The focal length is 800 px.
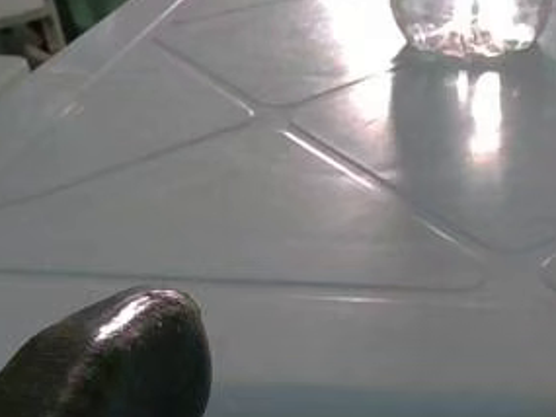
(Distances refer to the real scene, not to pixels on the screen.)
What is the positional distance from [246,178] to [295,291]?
0.060 m

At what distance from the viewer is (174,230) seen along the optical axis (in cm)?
20.3

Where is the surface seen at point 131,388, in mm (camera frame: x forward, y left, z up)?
(80, 14, -18)

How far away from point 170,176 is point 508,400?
0.124 metres

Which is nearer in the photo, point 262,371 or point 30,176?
point 262,371

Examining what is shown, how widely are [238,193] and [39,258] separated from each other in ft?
0.174

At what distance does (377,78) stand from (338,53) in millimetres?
32

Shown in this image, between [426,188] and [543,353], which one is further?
[426,188]

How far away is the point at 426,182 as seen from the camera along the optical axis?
218mm

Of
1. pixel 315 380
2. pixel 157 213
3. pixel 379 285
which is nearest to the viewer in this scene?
pixel 315 380

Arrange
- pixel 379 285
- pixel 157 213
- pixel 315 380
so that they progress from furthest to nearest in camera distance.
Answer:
pixel 157 213 > pixel 379 285 > pixel 315 380

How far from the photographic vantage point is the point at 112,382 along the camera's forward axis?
7.6 centimetres

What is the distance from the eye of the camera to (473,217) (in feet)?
0.654

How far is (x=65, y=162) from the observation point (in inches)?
9.53

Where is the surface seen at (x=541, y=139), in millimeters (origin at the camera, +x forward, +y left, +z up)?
(239, -81, 22)

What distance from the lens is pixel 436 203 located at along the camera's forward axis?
0.207 meters

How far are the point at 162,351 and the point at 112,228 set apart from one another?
0.119 meters

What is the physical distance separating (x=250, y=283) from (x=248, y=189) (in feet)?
0.153

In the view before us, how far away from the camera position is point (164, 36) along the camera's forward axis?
35.0 centimetres

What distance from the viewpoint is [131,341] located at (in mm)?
83

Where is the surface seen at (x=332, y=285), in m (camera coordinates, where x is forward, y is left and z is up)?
(0.176, -0.012, -0.017)

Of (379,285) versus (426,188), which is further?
(426,188)

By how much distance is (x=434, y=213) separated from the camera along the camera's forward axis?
0.202 metres
